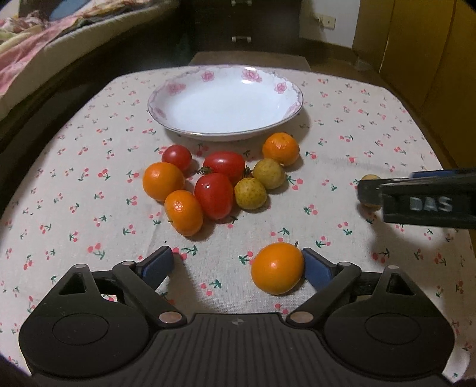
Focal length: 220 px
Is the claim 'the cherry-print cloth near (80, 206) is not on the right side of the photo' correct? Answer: Yes
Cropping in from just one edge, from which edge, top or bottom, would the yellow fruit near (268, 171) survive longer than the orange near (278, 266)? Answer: Bottom
